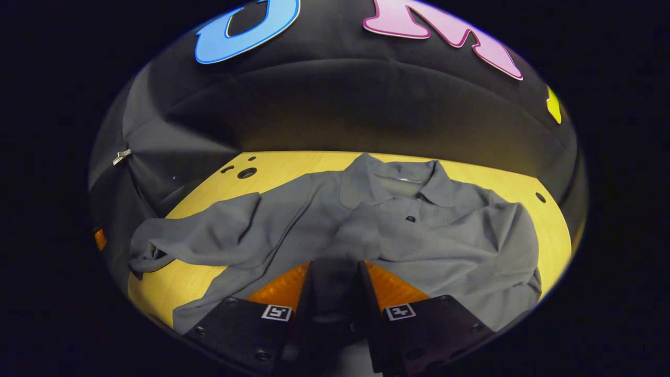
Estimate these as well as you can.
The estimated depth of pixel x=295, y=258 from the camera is 18.6 cm.
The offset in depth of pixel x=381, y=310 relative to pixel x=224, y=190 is -24.9 cm.
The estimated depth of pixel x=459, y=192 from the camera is 25.6 cm.
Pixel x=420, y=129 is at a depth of 31.5 cm.
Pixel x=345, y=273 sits 15.6 cm from the camera.
